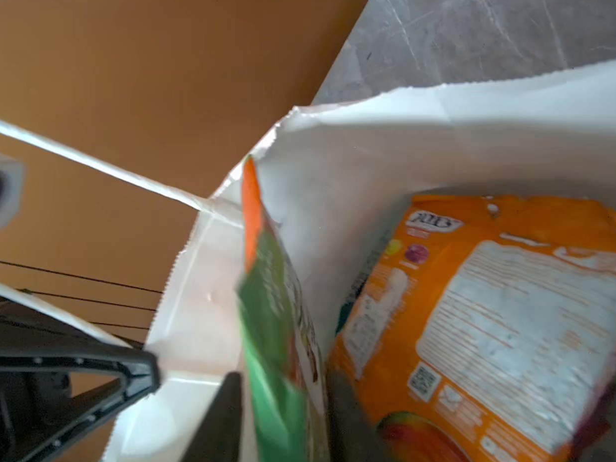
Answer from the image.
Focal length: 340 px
Would the orange snack packet at (x=506, y=302) be cut away before the middle if you cropped the photo bit by bit from its left side?
Answer:
no
If I poke the orange snack packet at (x=506, y=302) on its right side, will it slide toward the centre of the photo?
Answer:
yes
If pixel size alone were used to judge real size, would that method underestimate or overestimate the orange snack packet at (x=506, y=302) relative to the green packet at (x=296, y=404)?
Answer:
underestimate
